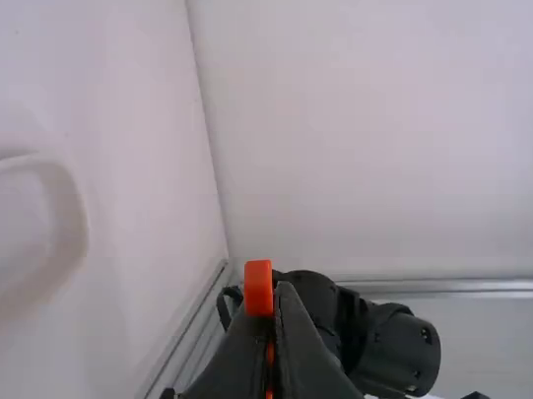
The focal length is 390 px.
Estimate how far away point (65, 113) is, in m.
0.487
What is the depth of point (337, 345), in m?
0.275
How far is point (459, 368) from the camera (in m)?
0.860
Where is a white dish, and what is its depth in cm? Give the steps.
Pixel: (16, 221)
Endpoints: (15, 158), (15, 316)
Apparent size = 316 - 158 = 158 px
Physical size ≈ 15.1 cm
Distance from the camera = focal length * physical size / apparent size = 390 * 15.1 / 158 = 37.3 cm
